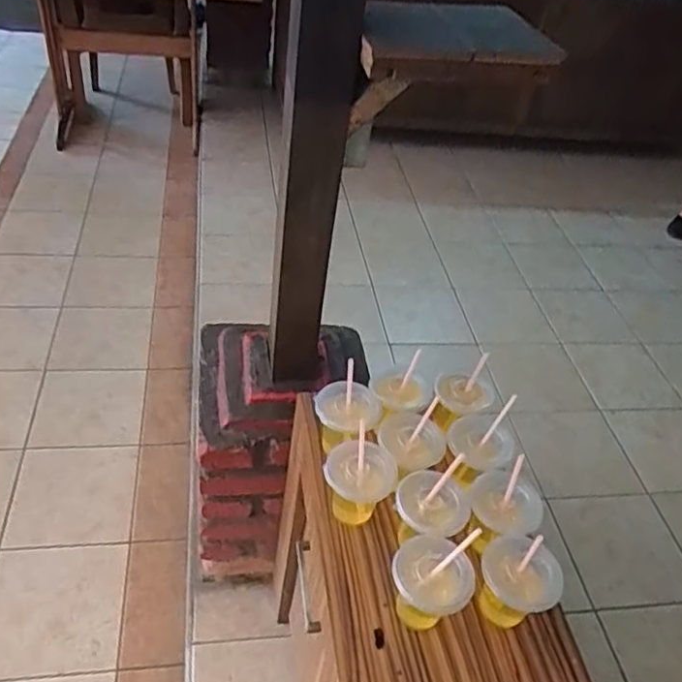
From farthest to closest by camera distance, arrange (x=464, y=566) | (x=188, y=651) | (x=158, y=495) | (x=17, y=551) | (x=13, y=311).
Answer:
(x=13, y=311)
(x=158, y=495)
(x=17, y=551)
(x=188, y=651)
(x=464, y=566)

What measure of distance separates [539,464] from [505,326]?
0.537 metres

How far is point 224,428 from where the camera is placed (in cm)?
111.0

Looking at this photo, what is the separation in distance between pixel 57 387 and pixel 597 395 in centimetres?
156.1

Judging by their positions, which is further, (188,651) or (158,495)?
(158,495)

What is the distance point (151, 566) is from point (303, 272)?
0.862 m

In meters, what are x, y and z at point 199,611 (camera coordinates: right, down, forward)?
(-0.295, 0.563, 1.337)

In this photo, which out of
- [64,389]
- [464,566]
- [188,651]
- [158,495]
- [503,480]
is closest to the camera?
[464,566]

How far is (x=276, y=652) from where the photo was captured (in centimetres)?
129.1

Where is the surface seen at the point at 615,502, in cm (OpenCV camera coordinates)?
(69.7, 41.0, 165.2)

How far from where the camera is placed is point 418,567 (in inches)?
29.05

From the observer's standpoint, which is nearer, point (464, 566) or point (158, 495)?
point (464, 566)

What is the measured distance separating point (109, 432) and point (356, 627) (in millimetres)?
1178

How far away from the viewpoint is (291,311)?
112.7 cm

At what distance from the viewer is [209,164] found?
8.844 feet

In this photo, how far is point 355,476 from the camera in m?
0.816

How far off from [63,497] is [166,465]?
0.848ft

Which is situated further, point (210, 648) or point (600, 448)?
point (600, 448)

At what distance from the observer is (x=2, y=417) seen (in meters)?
1.729

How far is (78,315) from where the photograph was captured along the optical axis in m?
2.067

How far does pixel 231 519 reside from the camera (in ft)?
4.072

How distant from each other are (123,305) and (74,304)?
154 millimetres

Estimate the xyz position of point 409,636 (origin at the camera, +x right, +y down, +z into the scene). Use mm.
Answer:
(81, 352, 768)
